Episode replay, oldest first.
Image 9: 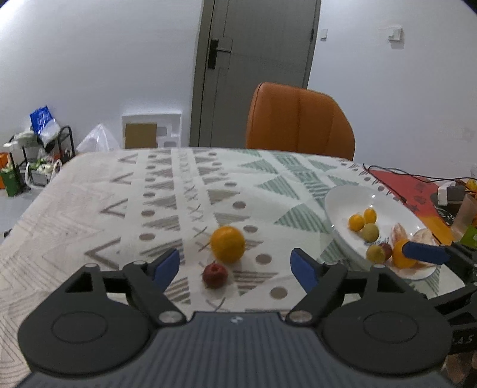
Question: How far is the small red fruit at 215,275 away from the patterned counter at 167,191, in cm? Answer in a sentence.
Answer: The small red fruit at 215,275 and the patterned counter at 167,191 sit about 17.2cm from each other.

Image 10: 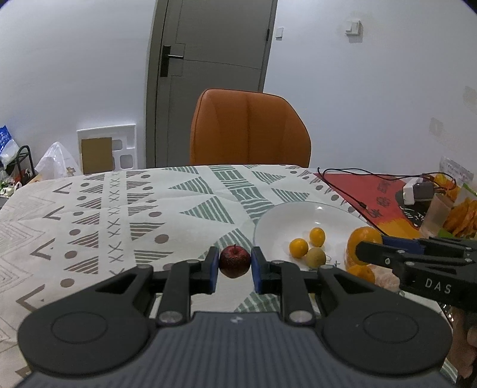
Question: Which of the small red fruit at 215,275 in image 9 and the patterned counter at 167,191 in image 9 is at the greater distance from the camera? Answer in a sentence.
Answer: For the small red fruit at 215,275 in image 9 versus the patterned counter at 167,191 in image 9, the deeper object is the patterned counter.

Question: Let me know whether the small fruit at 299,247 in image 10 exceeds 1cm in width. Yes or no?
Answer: yes

